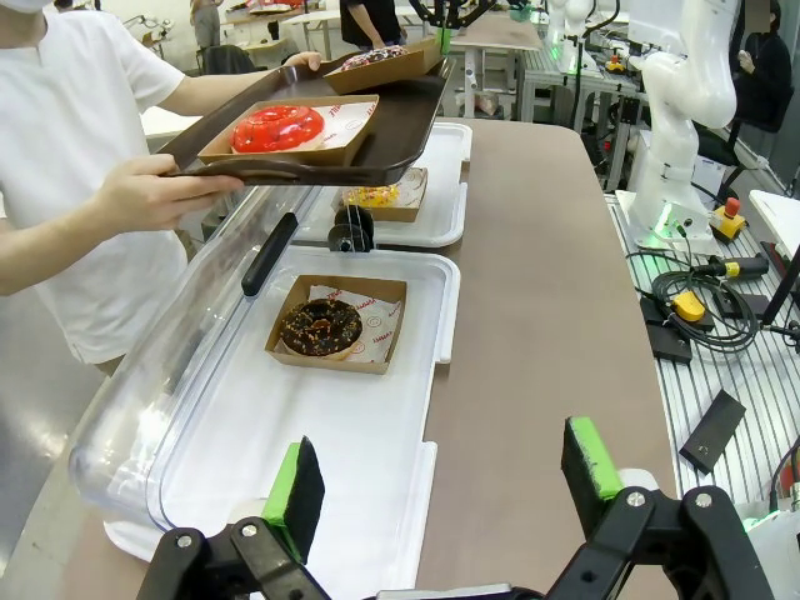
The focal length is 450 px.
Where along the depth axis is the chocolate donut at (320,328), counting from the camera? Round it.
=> Close to 51 centimeters.
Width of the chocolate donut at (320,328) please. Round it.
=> It's about 10 centimeters across.
